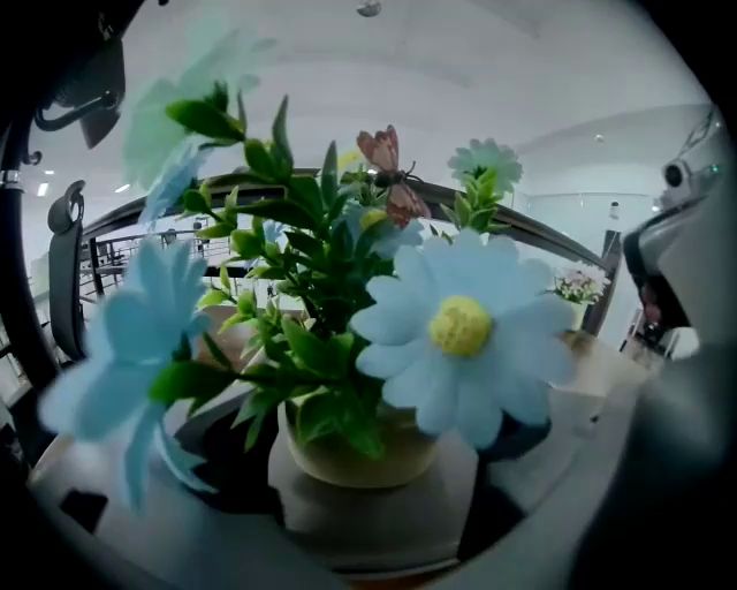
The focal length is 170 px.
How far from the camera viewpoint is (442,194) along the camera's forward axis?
35.5 cm

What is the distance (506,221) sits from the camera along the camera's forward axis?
380mm

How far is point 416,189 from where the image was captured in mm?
349
